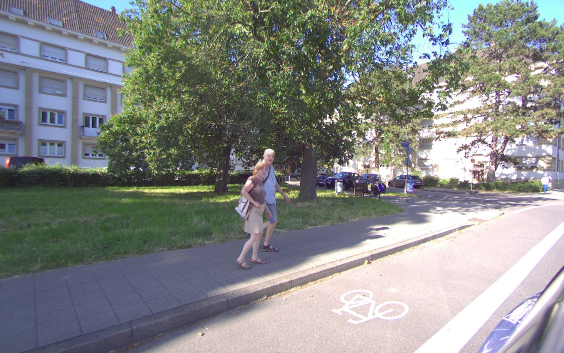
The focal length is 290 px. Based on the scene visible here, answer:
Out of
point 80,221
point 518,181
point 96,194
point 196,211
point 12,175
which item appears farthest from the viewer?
point 518,181

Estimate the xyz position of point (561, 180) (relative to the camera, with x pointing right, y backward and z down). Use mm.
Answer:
(37313, -38371, 917)

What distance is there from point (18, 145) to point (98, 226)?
31.0m

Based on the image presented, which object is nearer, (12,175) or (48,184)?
(12,175)

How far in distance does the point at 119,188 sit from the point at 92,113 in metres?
19.3

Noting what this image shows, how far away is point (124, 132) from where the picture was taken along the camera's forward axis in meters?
12.9

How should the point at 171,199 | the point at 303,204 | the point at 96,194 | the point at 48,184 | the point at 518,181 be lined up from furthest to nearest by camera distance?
the point at 518,181
the point at 48,184
the point at 96,194
the point at 171,199
the point at 303,204

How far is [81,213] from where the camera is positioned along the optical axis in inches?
291

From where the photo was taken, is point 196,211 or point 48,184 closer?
point 196,211

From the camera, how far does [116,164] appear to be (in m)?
13.2

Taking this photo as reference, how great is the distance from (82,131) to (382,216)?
3371 cm

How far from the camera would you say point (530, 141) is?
36.9 m

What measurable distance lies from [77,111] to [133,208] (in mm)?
28862

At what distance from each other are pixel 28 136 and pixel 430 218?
35.1 m

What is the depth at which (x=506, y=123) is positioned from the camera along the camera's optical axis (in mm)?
25766

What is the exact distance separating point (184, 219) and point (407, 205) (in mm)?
9344

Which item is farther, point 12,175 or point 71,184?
point 71,184

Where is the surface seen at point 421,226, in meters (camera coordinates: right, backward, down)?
(3.89, -7.91, 1.38)

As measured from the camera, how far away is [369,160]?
54.8 meters

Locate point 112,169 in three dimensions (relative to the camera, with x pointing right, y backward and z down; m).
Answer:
(-7.21, -12.71, -0.14)

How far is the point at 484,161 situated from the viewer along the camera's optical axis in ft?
135

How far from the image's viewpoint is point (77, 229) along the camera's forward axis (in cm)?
581

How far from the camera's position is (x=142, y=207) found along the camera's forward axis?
9.36 metres
